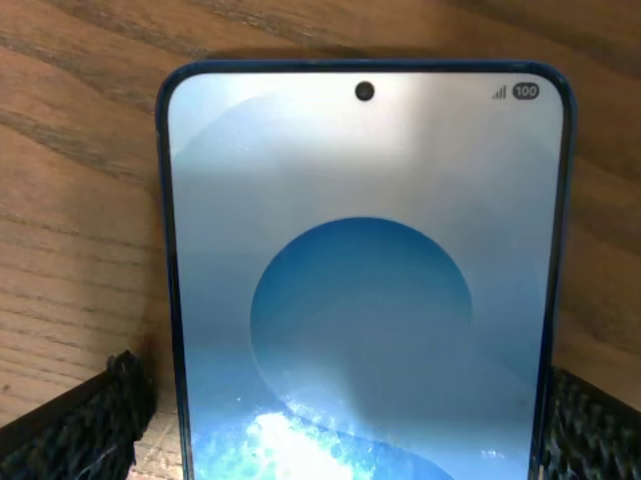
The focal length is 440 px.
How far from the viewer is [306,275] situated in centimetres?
8.8

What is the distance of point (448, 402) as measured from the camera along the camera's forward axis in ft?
0.300

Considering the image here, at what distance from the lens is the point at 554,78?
0.080m

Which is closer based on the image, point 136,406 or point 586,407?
point 586,407

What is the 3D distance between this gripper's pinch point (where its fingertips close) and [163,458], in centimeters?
4.4

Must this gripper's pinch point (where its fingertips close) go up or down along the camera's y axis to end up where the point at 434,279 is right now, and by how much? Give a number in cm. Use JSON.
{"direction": "up", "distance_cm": 2.6}

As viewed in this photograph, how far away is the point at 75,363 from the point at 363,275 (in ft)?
0.220

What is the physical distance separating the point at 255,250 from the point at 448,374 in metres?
0.048

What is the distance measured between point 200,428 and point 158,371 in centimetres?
1.6

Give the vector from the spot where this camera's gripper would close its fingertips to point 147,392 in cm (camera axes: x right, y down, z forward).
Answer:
(-4.2, 0.1, 0.4)

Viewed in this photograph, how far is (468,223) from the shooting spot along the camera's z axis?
0.275 ft

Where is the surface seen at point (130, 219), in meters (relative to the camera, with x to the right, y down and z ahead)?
(-0.039, -0.004, 0.092)

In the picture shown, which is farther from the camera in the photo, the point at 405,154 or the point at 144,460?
the point at 144,460

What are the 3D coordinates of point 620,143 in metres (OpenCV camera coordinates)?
(0.061, -0.020, 0.084)

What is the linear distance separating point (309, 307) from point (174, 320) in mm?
28

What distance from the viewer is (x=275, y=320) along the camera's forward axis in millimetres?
90

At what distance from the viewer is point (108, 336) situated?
0.316 ft

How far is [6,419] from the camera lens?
10.2cm

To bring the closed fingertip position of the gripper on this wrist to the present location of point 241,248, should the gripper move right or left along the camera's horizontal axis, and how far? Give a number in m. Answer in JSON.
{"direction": "left", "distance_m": 0.019}

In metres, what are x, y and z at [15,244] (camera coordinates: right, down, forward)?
(-0.064, 0.001, 0.094)

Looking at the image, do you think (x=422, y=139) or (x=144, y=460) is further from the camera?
(x=144, y=460)

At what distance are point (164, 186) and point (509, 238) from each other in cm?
6.9

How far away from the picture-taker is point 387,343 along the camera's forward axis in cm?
9.0

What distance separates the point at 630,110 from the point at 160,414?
0.119m

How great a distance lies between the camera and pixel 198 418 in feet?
0.307
